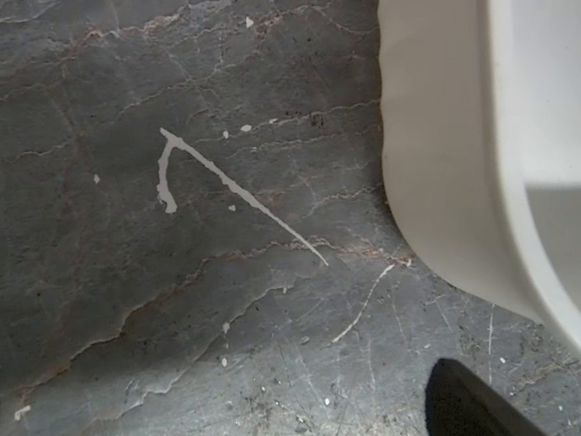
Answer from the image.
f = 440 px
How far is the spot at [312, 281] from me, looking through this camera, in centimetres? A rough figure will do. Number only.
16
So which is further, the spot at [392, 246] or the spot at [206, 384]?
spot at [392, 246]
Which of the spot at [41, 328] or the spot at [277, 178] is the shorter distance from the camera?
spot at [41, 328]
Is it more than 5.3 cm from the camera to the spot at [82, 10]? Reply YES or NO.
YES
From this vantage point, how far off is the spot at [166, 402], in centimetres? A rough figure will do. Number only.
14
